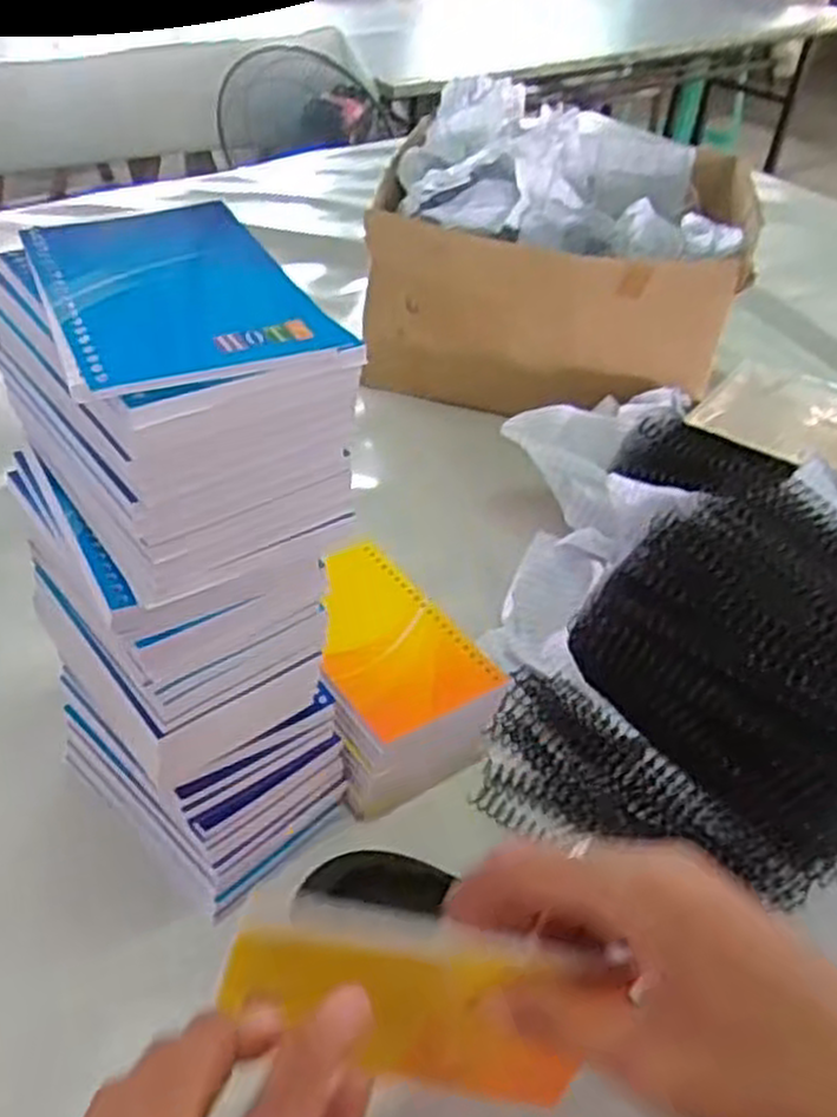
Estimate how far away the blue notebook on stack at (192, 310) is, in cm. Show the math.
Endpoints: (68, 385), (359, 340)
Real size ≈ 10.0 cm
Apparent size = √((359 − 68)² + (385 − 340)²) = 294 px
Focal length ≈ 890 px
Distance = focal length × real size / apparent size = 890 × 10.0 / 294 = 30.3 cm
